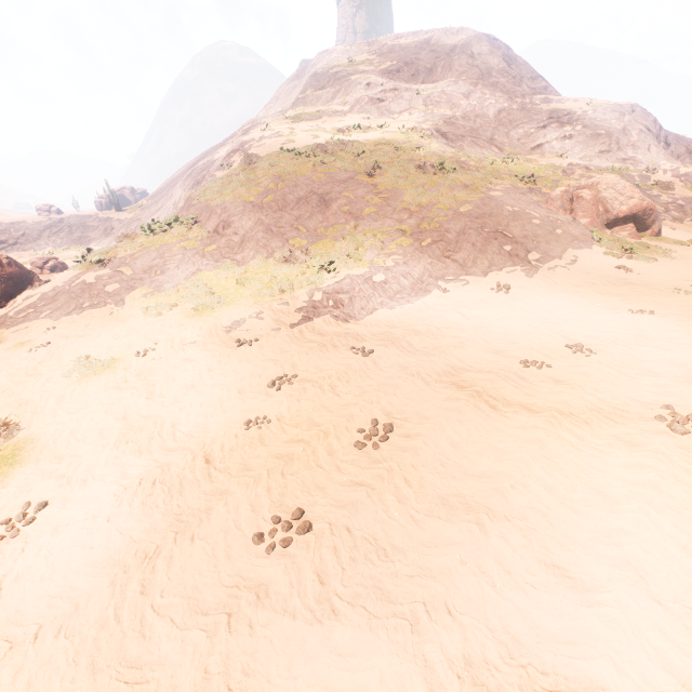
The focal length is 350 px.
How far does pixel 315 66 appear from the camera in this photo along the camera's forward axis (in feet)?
164

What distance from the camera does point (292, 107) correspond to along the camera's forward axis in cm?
4038

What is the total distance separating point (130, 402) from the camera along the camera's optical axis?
24.0 ft

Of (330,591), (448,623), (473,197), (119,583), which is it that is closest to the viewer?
(448,623)

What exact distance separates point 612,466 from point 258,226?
44.0 feet

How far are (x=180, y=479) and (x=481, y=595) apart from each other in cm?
434

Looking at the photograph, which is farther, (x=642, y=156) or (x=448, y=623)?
(x=642, y=156)

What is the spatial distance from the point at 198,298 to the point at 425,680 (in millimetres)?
11009

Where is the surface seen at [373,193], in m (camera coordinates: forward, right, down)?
(16.25, 1.29, -7.19)

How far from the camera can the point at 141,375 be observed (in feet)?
26.6

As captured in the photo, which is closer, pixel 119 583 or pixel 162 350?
pixel 119 583

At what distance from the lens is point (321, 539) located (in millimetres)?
4238

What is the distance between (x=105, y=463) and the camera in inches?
227

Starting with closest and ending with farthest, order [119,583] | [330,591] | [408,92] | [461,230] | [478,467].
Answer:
[330,591] → [119,583] → [478,467] → [461,230] → [408,92]

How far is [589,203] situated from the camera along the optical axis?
55.2 feet

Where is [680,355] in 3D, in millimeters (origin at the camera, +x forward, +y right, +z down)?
(7602, 7352, 202)

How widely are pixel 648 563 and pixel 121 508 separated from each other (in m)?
6.51

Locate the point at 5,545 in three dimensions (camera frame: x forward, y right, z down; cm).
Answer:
(454, -446, 261)

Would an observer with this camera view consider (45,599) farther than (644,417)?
No

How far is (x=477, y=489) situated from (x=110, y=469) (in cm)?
570

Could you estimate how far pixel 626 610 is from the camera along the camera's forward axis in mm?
3301

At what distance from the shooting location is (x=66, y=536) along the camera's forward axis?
4.55m

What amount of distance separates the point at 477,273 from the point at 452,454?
31.5 feet
